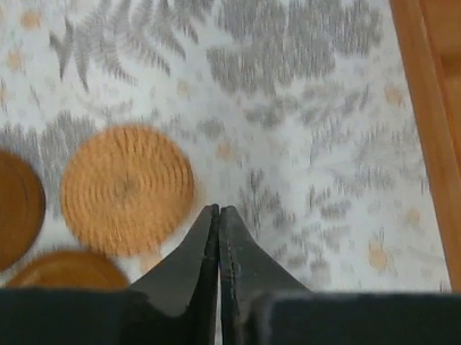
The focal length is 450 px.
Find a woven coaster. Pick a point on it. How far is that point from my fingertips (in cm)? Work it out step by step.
Where the fingertips would meet: pixel (220, 217), depth ≈ 14.9 cm
Woven coaster: pixel (128, 179), depth ≈ 35.4 cm
Ahead = object depth − fingertip depth = 35.4 − 14.9 = 20.5 cm
Right of the fingertips ≈ -7.3 cm
Down from the fingertips ≈ -0.4 cm
Total distance = √(ahead² + right² + down²) = √(20.5² + (-7.3)² + (-0.4)²) = 21.8 cm
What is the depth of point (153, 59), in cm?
38.7
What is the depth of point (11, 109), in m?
0.38
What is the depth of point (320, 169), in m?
0.35
